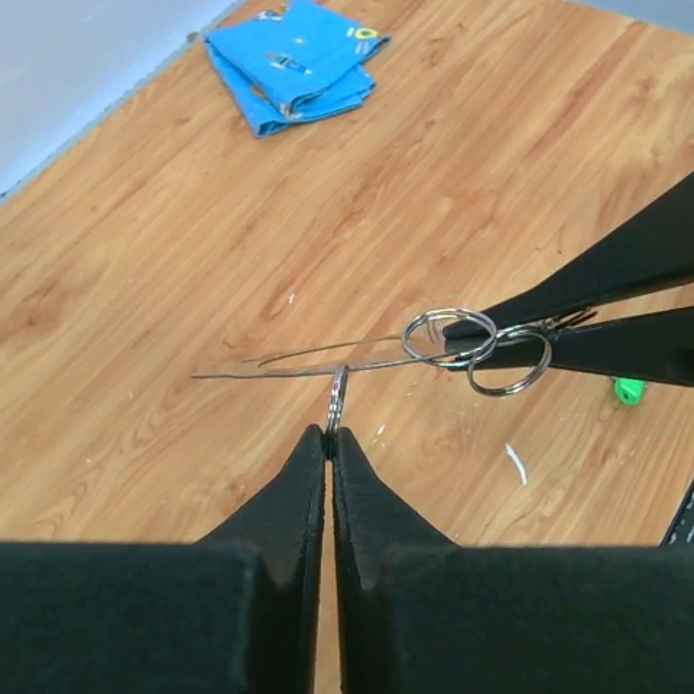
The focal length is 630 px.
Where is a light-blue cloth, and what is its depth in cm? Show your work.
Pixel: (288, 57)
Edges: (231, 88), (379, 34)
Apparent span = √((379 - 231)² + (88 - 34)²) = 158 px
Actual span ≈ 18.7 cm
Depth = focal length · actual span / apparent span = 630 · 18.7 / 158 = 74.6 cm
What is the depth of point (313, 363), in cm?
53.8
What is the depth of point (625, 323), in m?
0.146
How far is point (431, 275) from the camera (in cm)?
56.9
